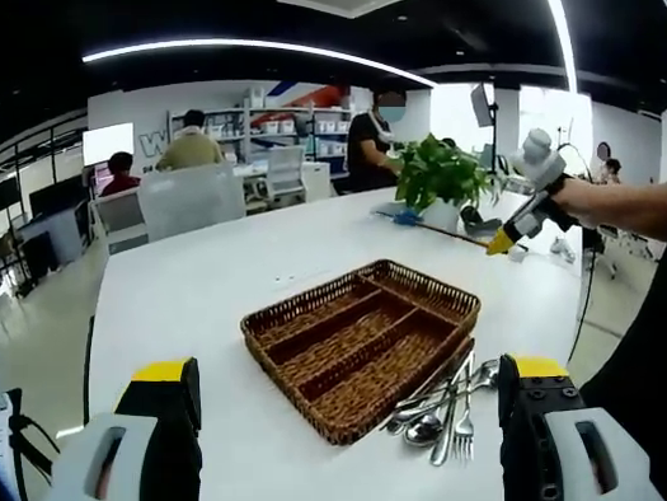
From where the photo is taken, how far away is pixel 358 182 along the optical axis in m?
1.723

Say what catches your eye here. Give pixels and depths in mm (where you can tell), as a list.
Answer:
- brown wicker tray [358,338]
- white table [212,303]: 523 mm

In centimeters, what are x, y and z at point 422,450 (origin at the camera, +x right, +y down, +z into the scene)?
(10.1, 23.2, 23.3)

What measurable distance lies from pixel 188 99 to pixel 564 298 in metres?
6.209

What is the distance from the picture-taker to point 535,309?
0.448 m

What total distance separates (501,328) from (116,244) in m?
2.166

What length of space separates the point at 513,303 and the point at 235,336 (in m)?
0.569

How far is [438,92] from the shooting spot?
16.253 ft

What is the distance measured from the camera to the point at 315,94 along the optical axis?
217.81 inches

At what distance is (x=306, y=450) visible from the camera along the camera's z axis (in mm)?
243

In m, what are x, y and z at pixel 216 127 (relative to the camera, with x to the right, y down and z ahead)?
(-2.507, -2.600, 4.891)

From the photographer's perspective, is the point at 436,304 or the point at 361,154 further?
the point at 361,154

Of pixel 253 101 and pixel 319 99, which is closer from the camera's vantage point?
pixel 253 101

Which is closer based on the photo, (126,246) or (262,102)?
(126,246)

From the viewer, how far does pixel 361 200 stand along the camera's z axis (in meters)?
1.365

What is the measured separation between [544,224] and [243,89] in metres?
5.896

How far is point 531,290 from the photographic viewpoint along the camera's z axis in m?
0.516

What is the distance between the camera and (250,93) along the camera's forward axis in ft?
15.743
